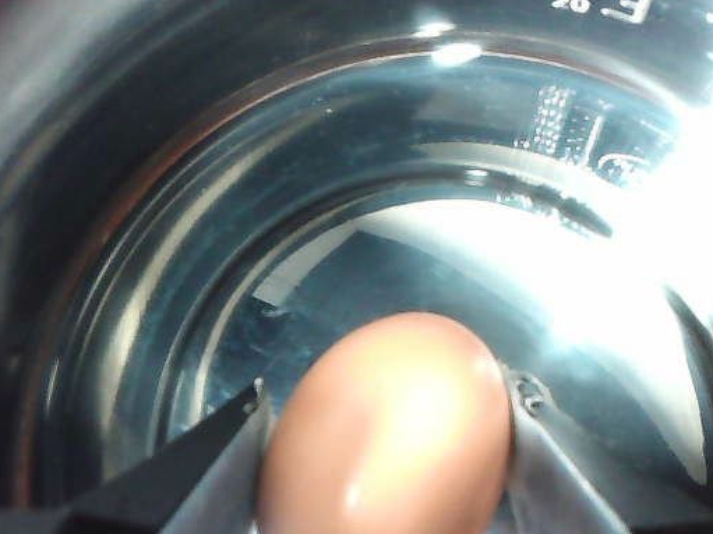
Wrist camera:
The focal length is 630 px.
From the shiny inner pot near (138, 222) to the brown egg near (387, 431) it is 8.0 cm.
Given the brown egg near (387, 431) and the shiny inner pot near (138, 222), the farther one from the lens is the shiny inner pot.
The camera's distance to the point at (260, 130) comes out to 14.5 cm.
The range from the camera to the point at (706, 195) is 12.6 cm.
